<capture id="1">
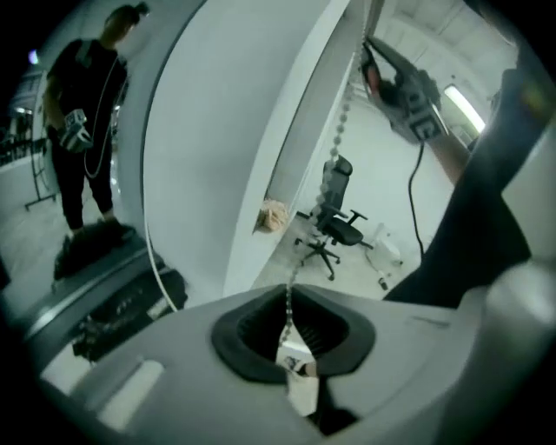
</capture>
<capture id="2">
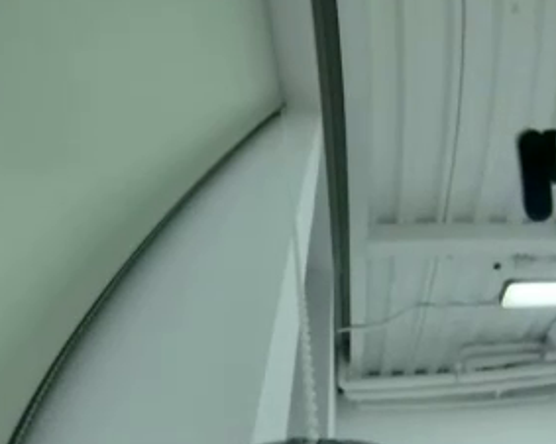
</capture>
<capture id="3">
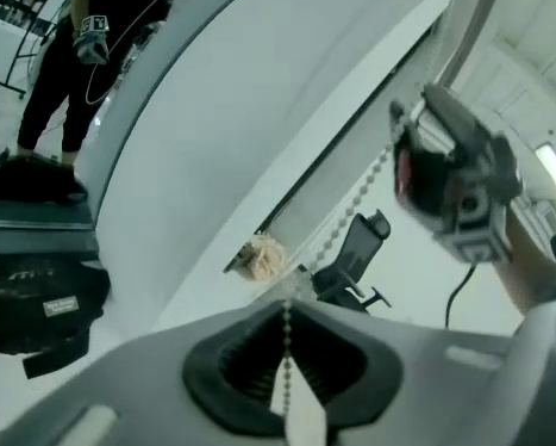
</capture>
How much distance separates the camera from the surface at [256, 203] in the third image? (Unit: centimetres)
20.5
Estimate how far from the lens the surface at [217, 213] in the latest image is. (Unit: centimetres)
18.9
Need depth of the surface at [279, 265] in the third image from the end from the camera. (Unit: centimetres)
114.9
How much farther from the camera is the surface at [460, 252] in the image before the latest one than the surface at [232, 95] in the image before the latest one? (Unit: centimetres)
81.0
